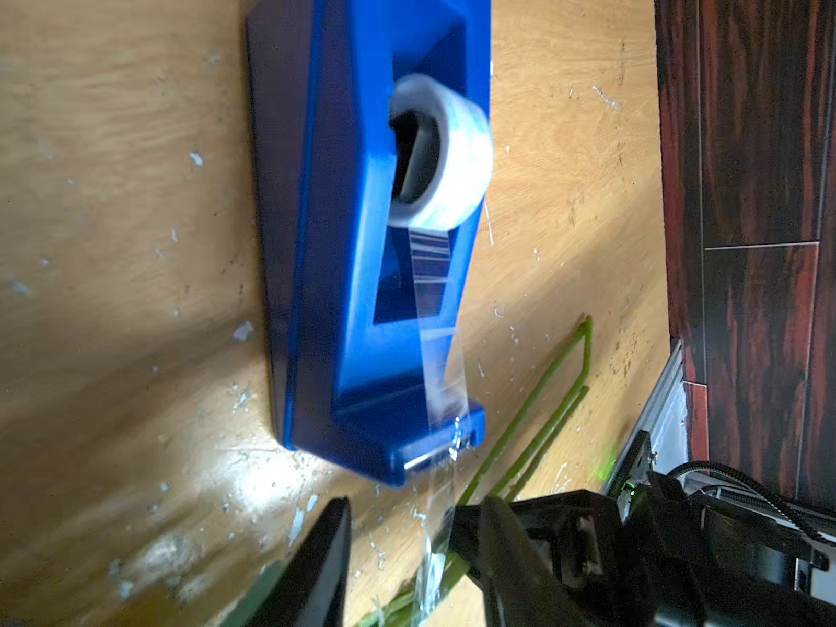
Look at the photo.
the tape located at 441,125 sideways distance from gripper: Right 9 mm
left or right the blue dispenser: Left
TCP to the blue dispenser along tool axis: 46 mm
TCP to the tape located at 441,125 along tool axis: 41 mm
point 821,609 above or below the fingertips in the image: Below
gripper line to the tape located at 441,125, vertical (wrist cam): Up 88 mm
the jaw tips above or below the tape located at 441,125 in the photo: Below
